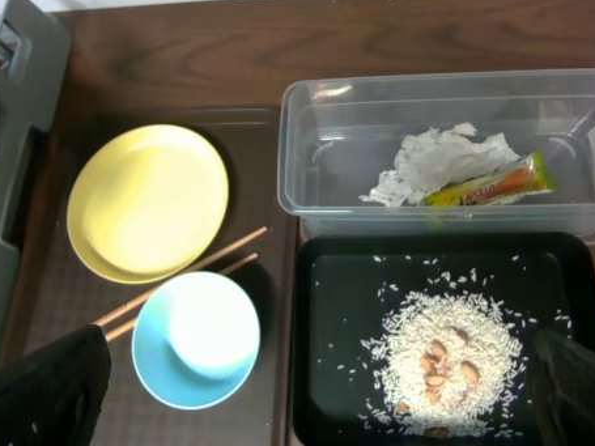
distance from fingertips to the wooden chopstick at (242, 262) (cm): 36.3
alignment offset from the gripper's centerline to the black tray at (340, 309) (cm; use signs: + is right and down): [2.6, 19.6]
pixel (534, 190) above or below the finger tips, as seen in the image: above
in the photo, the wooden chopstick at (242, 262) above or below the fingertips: above
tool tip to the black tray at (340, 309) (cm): 33.6
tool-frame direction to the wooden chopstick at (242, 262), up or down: down
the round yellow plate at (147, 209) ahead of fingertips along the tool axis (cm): 36.6
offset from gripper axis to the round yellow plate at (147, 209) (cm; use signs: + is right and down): [-19.2, 13.1]
